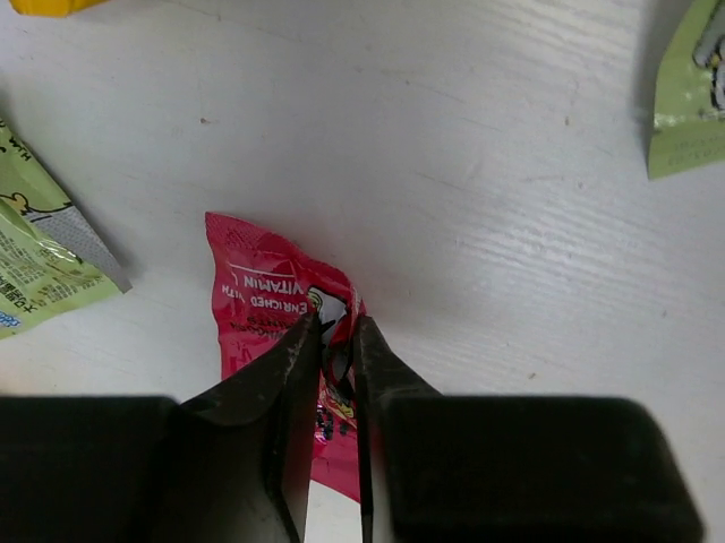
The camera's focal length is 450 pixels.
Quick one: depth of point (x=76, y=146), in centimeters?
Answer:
14.5
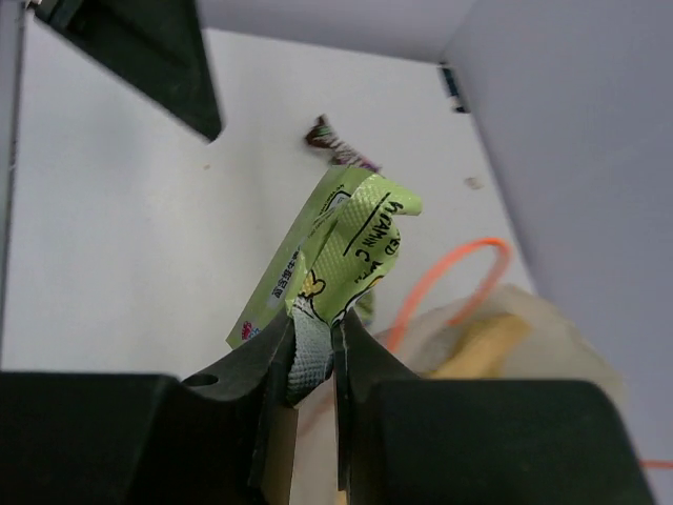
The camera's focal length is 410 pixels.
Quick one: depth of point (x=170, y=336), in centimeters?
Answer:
45.7
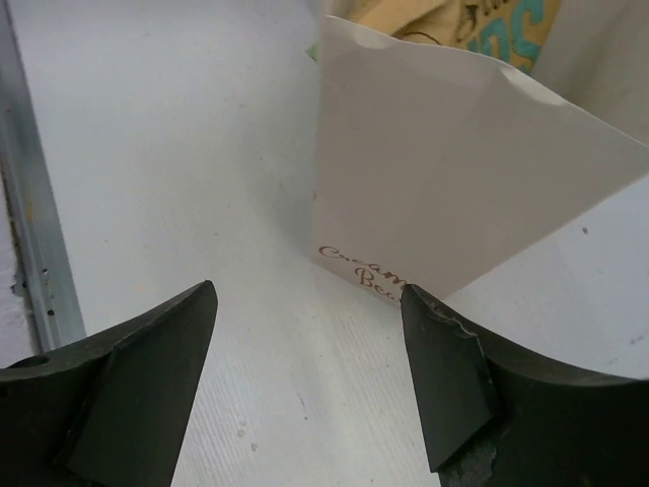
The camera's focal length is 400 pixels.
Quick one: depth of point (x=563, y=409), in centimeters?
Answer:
5.0
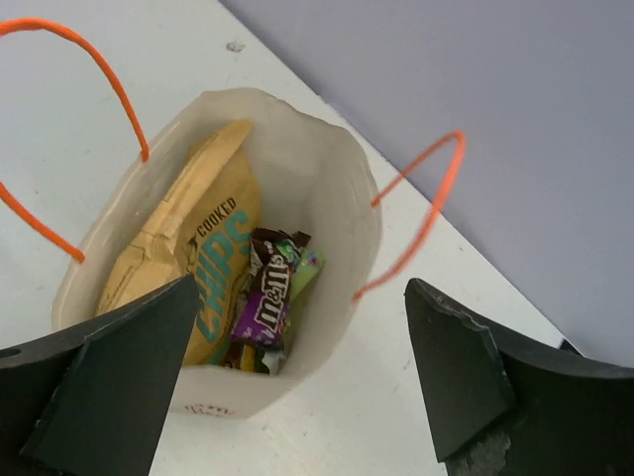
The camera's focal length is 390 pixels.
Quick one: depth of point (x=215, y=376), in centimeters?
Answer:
21.0
